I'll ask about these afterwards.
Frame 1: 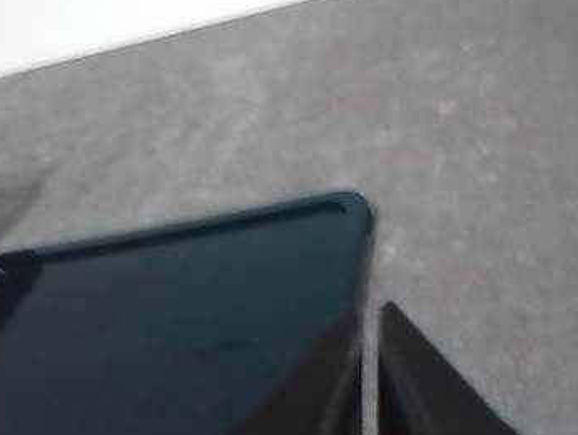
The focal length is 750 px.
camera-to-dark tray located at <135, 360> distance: 366 millimetres
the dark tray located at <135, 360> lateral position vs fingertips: 112 millimetres to the left
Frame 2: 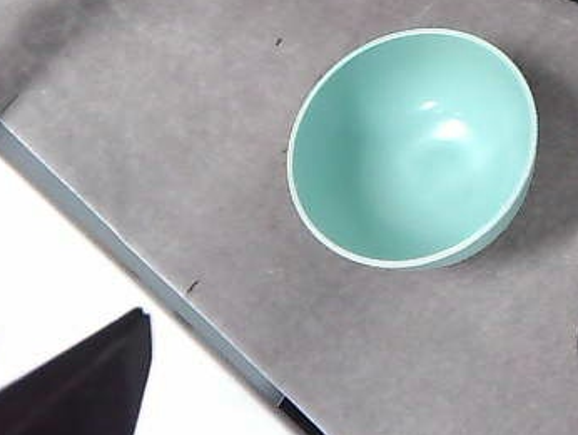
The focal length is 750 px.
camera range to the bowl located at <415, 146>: 401 millimetres
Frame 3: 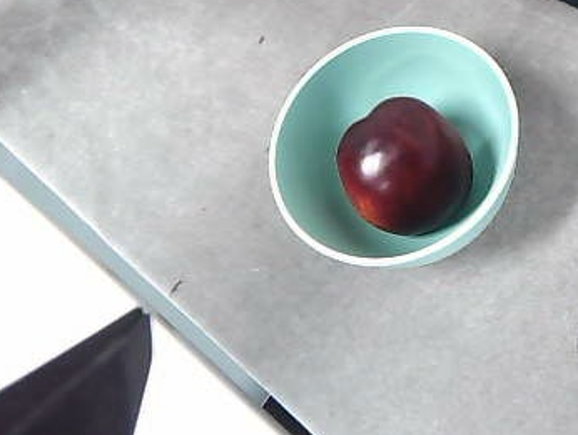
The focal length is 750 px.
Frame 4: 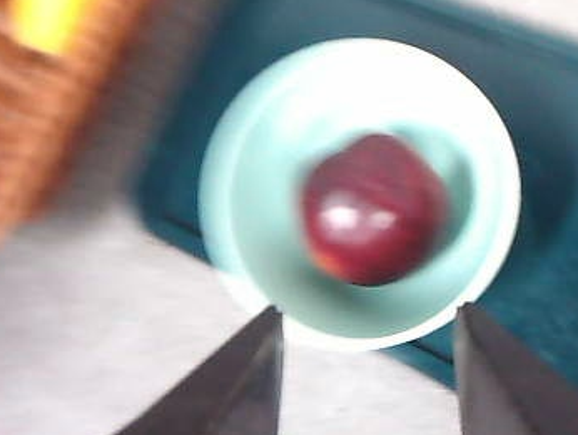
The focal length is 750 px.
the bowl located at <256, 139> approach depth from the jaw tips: 193 millimetres
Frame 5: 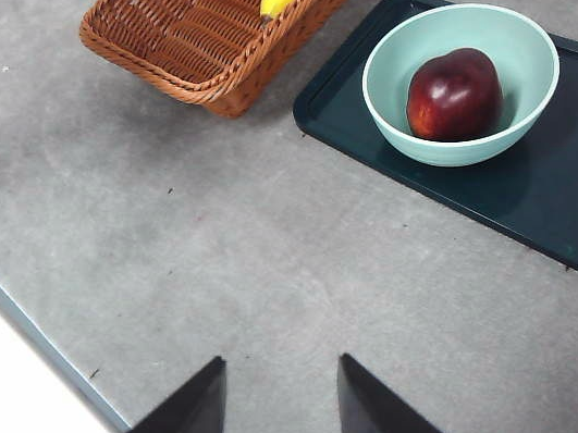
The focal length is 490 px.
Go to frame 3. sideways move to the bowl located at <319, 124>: 24 millimetres to the left
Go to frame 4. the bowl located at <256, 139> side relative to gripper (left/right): Left
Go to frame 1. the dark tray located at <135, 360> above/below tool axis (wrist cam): 156 millimetres down
